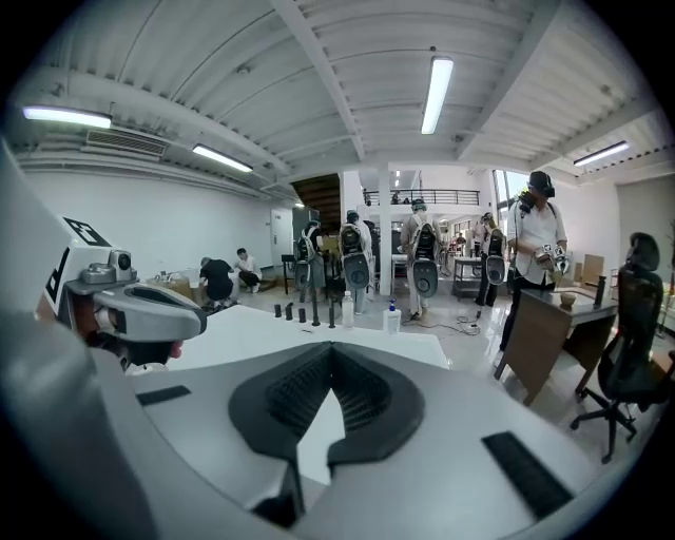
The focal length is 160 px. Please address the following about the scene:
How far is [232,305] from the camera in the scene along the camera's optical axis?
258.1 cm

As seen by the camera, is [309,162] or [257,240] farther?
[257,240]

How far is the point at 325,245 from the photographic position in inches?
127.53

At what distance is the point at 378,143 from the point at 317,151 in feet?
3.754

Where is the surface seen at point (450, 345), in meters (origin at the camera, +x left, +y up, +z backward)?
(-1.227, -0.840, -1.393)

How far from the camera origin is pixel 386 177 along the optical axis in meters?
2.750

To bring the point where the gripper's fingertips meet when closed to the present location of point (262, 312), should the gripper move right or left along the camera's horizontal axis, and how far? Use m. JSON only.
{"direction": "left", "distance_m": 0.556}

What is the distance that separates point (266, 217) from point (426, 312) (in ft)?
16.321

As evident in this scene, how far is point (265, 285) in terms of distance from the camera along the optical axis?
3704 millimetres

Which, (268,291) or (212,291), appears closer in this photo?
(212,291)

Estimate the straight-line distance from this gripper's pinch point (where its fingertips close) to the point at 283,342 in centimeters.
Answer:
80.9

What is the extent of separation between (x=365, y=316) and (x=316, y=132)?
9.768 ft

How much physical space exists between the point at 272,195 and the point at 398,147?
3.643 metres

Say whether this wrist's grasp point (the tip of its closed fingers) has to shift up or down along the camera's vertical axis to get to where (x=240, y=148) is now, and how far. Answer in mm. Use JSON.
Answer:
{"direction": "up", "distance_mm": 2023}

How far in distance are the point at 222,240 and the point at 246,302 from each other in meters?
1.794

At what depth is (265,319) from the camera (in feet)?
3.362

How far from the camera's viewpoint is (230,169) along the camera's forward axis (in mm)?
2874

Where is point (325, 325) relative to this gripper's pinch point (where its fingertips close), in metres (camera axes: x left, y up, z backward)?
(0.061, -0.300, -0.825)

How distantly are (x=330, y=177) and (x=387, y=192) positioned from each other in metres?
1.549

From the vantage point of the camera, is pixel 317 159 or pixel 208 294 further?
pixel 317 159

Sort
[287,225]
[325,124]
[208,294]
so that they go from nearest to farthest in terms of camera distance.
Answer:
[325,124] → [208,294] → [287,225]

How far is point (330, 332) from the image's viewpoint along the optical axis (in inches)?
33.91

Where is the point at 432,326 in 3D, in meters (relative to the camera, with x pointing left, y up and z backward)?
(-1.244, -0.765, -1.804)

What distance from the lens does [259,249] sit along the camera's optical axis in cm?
463.0

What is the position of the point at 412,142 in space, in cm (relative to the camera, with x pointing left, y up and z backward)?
(-136.8, 222.9, -226.2)

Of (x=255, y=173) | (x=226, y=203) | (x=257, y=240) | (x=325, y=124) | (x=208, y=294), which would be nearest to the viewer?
(x=325, y=124)

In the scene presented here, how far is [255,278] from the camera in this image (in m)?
3.383
